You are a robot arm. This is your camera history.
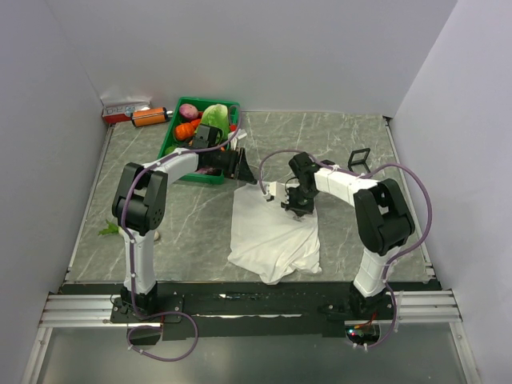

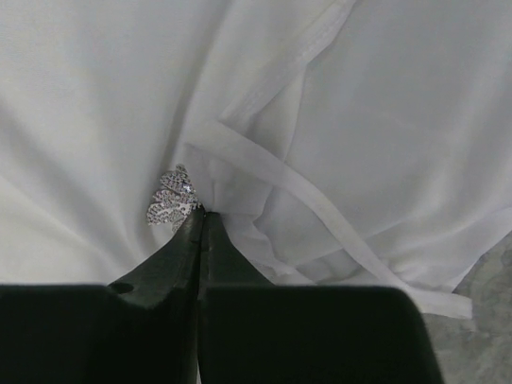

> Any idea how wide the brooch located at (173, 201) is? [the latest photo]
About 17 mm
